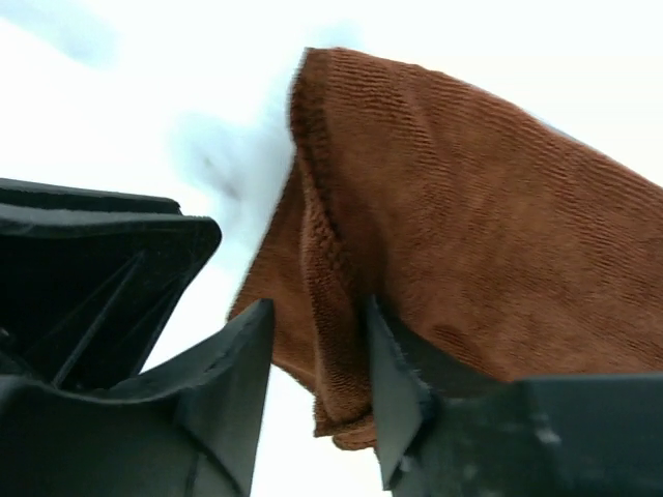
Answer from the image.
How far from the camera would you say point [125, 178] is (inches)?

Approx. 8.4 inches.

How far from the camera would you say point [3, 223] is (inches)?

Approx. 3.4 inches.

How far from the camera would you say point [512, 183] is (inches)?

Approx. 4.8 inches.

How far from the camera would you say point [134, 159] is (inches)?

Approx. 8.1 inches.

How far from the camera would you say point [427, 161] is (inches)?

Approx. 4.7 inches.

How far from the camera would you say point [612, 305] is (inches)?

Approx. 4.8 inches.

